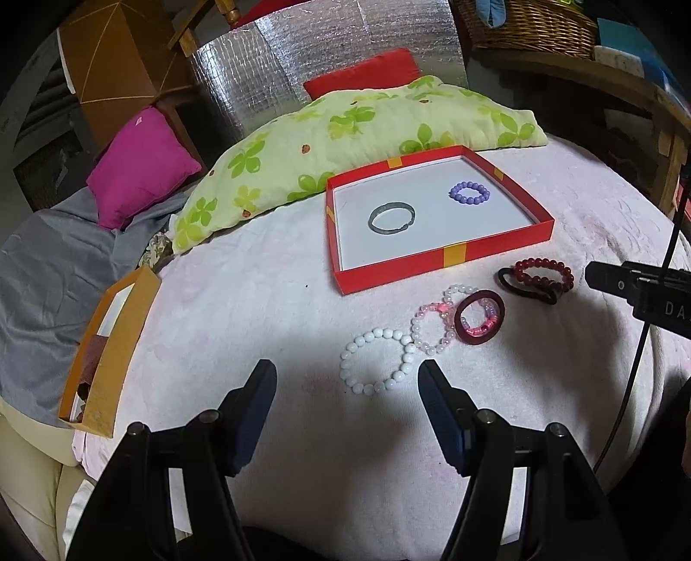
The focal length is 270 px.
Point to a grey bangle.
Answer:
[390,218]

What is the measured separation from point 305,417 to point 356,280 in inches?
5.69

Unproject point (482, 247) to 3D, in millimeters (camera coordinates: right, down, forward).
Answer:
(144, -51, 250)

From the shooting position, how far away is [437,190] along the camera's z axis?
1.193ft

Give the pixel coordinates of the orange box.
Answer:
(108, 345)

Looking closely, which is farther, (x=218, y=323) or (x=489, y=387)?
(x=218, y=323)

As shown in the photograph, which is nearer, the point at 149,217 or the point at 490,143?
the point at 490,143

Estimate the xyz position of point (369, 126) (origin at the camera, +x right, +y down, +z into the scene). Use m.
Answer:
(0.046, -0.319, 0.423)

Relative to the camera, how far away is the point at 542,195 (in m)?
0.30

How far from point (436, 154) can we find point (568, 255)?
302 millimetres

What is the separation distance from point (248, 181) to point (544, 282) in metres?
0.51

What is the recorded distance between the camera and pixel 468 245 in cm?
24.5

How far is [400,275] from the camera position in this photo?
27.3cm

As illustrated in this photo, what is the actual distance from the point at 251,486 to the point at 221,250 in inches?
16.30

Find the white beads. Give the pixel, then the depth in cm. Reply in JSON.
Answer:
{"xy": [375, 360], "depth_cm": 23.0}

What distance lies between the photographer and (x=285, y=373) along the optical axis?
9.81 inches

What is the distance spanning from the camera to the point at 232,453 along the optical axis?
64 millimetres

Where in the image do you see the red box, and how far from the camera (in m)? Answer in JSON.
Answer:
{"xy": [445, 255], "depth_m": 0.256}

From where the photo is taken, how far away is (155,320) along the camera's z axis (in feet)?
1.31

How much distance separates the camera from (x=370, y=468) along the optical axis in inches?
6.82

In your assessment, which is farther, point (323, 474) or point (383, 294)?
point (383, 294)
